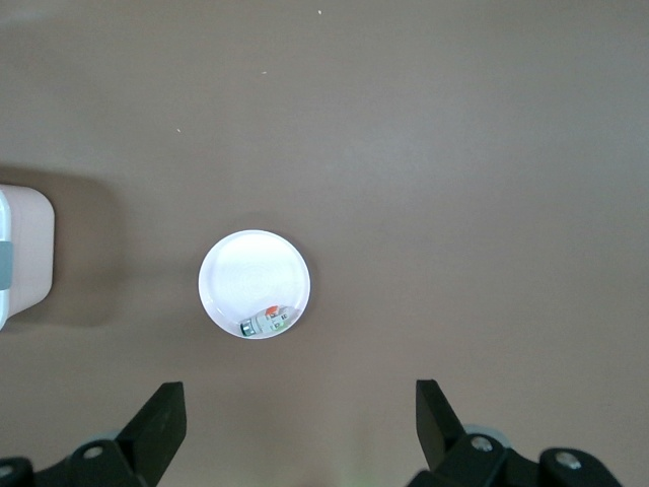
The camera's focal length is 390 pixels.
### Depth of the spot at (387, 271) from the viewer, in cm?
Around 66.9 centimeters.

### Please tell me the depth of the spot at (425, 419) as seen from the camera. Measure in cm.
Roughly 13.8 centimeters.

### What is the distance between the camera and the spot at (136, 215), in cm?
Looks like 65.3 centimeters.

